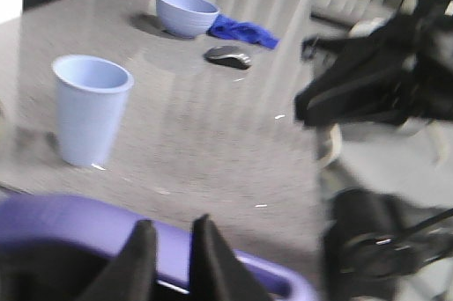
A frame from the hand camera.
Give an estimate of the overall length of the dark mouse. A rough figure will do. roughly 9 centimeters
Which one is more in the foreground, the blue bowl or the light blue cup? the light blue cup
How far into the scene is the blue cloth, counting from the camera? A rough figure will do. roughly 112 centimeters
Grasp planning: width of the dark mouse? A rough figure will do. roughly 5 centimeters
